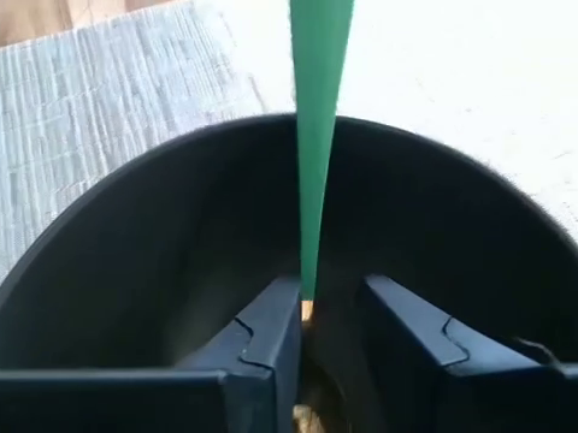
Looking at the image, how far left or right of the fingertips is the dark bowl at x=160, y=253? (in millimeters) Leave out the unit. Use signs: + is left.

55

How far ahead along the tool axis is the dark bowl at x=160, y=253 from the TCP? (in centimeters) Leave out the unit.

1.8

